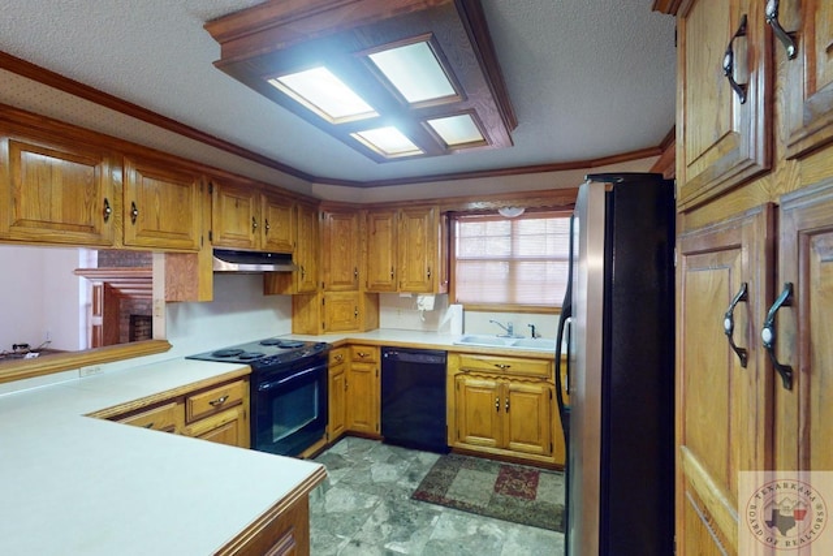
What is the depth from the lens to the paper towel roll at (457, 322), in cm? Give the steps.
Edge pixels: (456, 304), (456, 335)
Real size across the line of sight ~ 30.1 cm
Size in pixels = 335 - 304 = 31 px
Focal length ~ 380 px
Depth = focal length * real size / size in pixels = 380 * 30.1 / 31 = 369.0 cm
